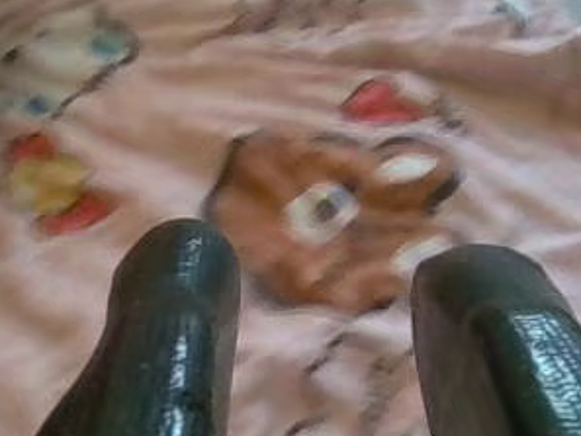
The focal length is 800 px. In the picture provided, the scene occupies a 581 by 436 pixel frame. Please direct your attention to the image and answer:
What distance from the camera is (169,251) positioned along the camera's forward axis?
0.09 m

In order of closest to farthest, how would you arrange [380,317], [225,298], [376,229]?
[225,298], [380,317], [376,229]

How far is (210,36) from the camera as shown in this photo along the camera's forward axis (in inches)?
30.05

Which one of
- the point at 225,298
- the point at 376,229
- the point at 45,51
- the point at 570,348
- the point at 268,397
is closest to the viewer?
the point at 570,348

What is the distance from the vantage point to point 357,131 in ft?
2.12

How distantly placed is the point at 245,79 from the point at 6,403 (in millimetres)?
366

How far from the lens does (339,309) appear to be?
1.676ft

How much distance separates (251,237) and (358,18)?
12.81 inches

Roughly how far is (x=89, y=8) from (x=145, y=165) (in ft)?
0.82

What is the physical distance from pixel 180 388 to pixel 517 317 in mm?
32

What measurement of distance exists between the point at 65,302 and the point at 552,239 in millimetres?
335

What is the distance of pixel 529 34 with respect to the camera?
746mm

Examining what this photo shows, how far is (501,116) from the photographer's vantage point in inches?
26.29

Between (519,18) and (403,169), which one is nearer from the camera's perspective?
(403,169)

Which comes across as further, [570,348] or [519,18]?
[519,18]

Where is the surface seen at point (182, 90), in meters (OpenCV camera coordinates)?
(-0.095, -0.111, 0.693)

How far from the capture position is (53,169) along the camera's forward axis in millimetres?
608

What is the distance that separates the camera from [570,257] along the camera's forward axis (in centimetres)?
54.2

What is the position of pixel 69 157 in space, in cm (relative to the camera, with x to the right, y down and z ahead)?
(-17.5, -4.7, 61.8)

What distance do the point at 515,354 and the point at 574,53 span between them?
65.5cm

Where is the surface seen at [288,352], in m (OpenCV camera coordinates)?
(-0.002, 0.082, 0.479)

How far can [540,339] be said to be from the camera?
71mm

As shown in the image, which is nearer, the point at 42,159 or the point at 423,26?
the point at 42,159
